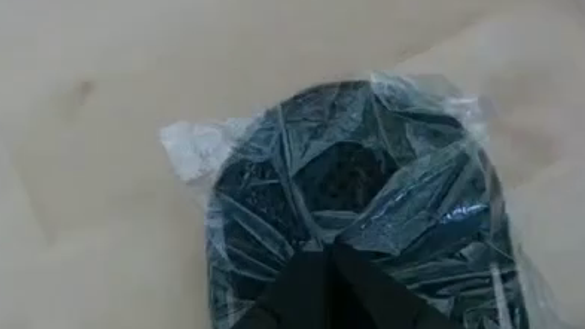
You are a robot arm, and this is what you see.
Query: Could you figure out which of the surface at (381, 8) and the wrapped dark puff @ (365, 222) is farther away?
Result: the surface at (381, 8)
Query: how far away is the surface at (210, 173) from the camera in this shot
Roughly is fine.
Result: approximately 5 in
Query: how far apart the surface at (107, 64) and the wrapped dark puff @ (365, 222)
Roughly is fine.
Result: approximately 3 in
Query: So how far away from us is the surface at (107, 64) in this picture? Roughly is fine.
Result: approximately 6 in
